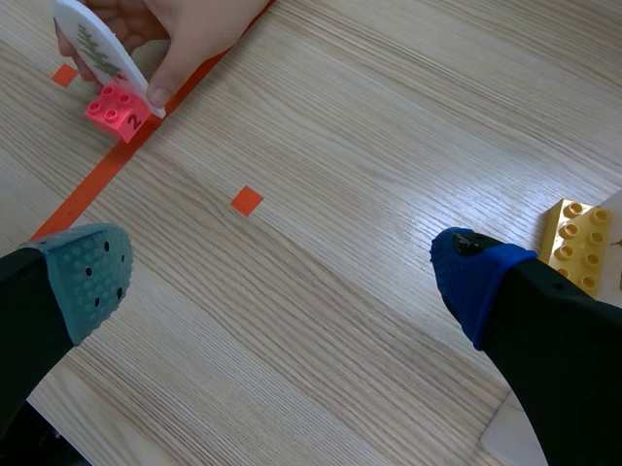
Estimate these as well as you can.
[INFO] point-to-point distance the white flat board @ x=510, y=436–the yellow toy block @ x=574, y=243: 13 cm
